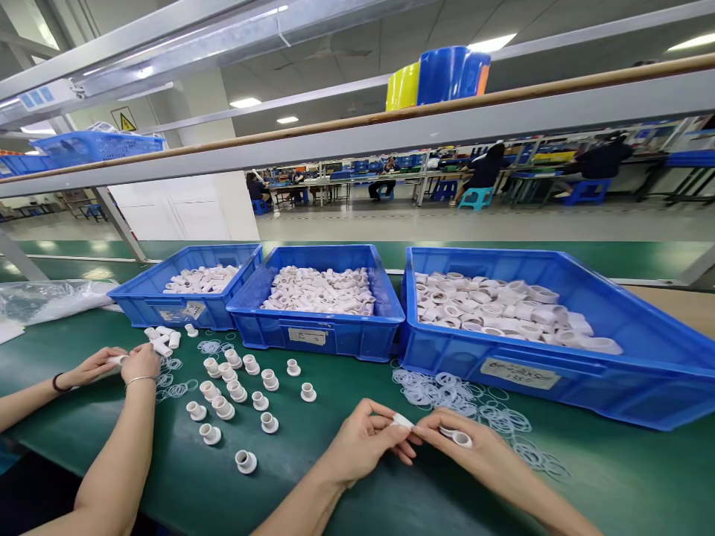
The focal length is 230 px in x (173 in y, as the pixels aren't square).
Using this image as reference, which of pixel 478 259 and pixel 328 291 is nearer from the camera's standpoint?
pixel 328 291

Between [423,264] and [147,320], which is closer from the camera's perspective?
[147,320]

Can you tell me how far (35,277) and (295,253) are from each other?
3.412ft

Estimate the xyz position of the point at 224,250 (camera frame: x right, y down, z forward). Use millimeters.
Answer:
(-547, -100, 874)

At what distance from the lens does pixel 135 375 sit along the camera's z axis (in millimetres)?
351

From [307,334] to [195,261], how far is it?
726 mm

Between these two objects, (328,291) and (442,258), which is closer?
(328,291)

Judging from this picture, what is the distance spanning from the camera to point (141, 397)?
326 millimetres

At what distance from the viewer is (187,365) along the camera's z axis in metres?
0.466

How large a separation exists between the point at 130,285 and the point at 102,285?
281mm

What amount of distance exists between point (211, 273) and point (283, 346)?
53.8 centimetres

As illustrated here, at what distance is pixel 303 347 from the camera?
1.786ft

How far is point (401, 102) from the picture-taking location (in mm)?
372

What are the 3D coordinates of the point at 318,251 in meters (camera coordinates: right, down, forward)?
(-0.141, -0.084, 0.876)

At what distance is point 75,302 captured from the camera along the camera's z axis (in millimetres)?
548

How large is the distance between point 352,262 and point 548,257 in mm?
508

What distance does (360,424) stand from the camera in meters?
0.359

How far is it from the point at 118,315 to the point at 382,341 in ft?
2.910

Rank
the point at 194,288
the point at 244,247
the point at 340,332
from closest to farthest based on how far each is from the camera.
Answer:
the point at 340,332, the point at 194,288, the point at 244,247

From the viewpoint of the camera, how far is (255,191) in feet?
16.630

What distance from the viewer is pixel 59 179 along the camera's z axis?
0.349 meters

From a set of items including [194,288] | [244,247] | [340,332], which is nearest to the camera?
[340,332]

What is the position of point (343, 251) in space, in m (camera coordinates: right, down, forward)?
(-0.052, -0.079, 0.881)
